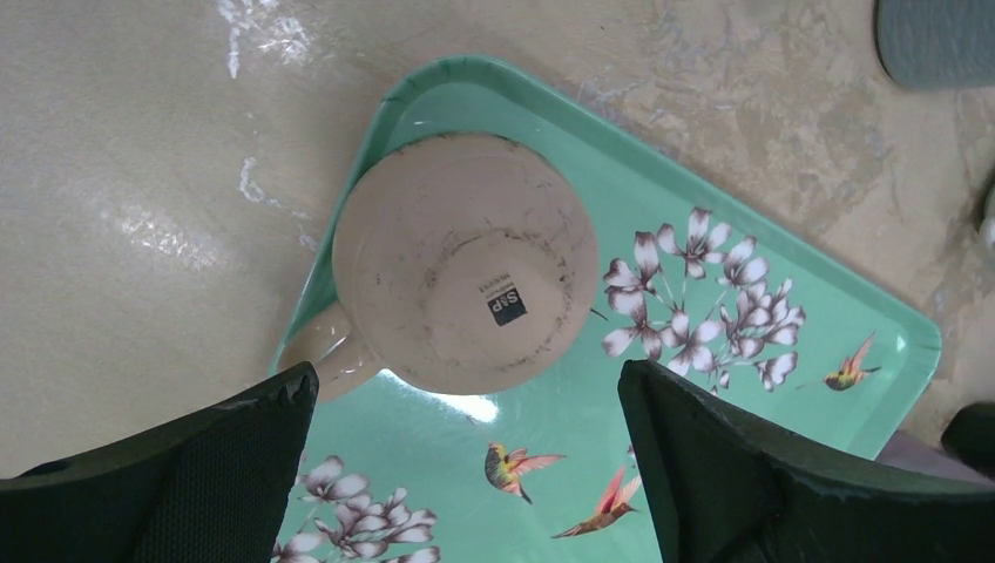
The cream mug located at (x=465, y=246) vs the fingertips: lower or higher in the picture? higher
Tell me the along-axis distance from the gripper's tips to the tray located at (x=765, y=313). 0.125 meters
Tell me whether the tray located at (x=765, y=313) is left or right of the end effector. right
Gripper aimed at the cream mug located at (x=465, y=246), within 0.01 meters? nope
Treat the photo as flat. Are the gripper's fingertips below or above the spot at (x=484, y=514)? above
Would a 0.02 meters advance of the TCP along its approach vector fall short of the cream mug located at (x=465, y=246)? yep
